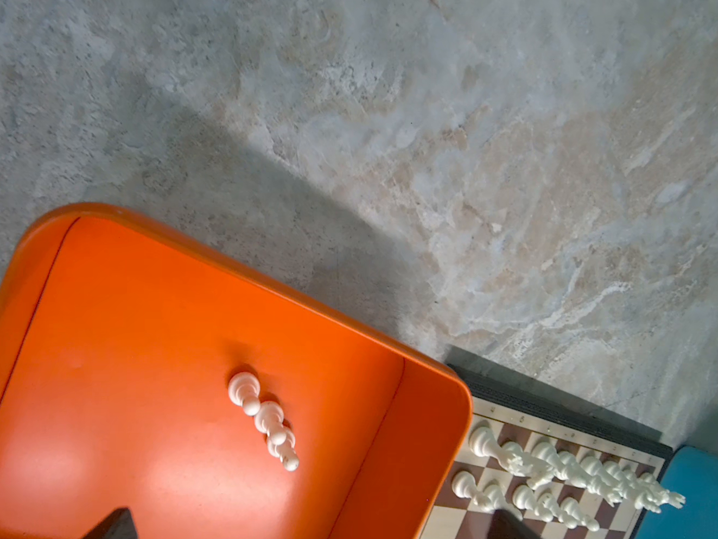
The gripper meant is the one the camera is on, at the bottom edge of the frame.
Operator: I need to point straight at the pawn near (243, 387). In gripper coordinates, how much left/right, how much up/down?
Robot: 3.1 cm left / 2.1 cm down.
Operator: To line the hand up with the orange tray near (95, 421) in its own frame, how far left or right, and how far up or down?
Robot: 9.5 cm left / 2.6 cm down.
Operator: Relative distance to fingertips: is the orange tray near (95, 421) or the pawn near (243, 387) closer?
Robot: The pawn.
